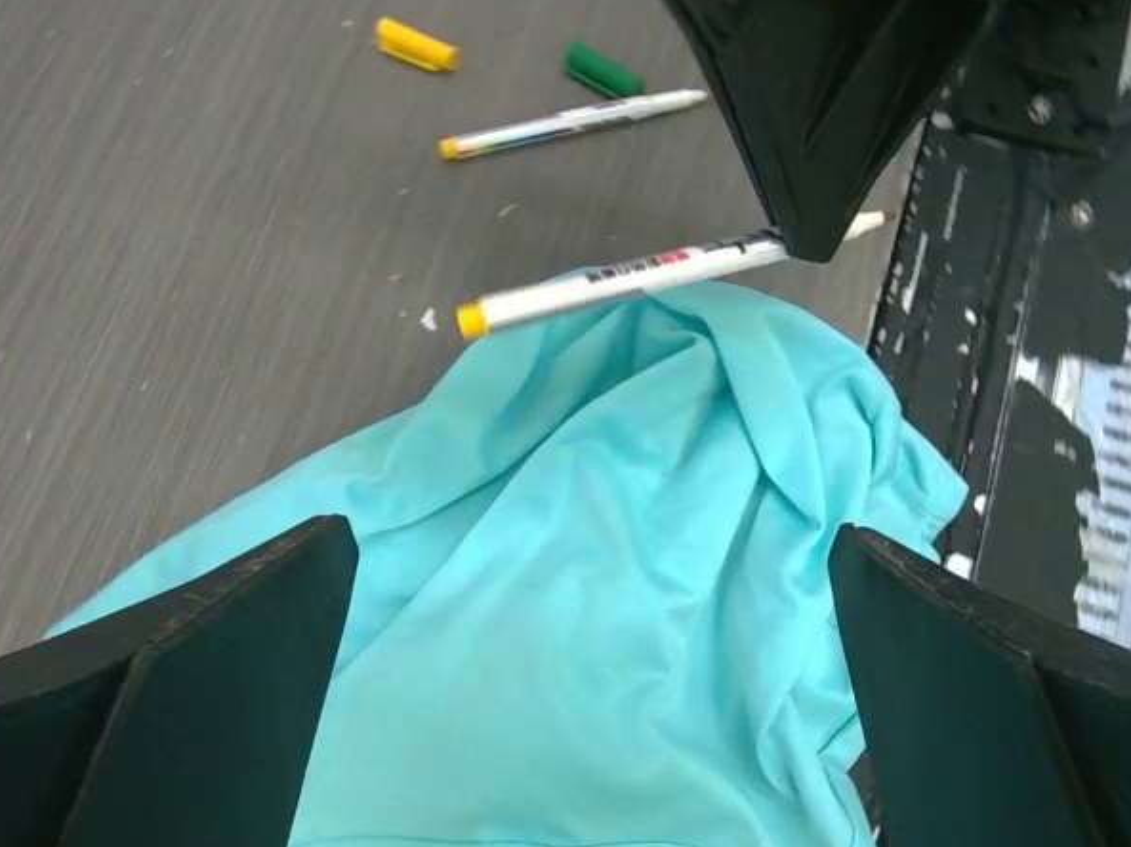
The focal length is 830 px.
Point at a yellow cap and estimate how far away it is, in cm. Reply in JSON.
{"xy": [412, 46], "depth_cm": 40.1}
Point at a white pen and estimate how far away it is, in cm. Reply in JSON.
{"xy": [699, 262], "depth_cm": 23.3}
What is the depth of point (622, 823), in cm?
27.8
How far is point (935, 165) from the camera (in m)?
0.388
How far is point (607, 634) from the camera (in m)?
0.291
